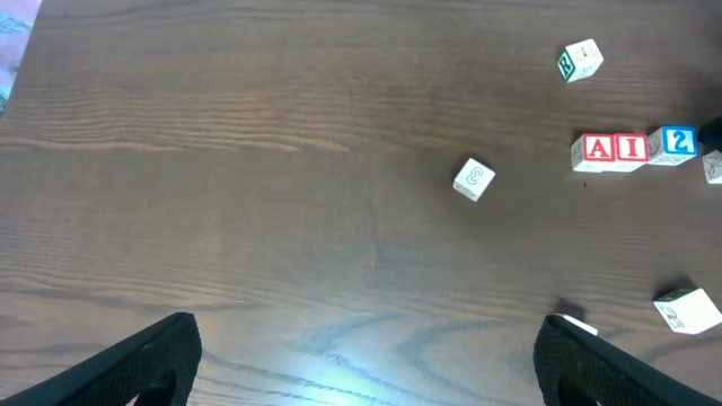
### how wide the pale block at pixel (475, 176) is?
Approximately 1.2 inches.

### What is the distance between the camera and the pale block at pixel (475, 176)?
About 14.7 inches from the camera.

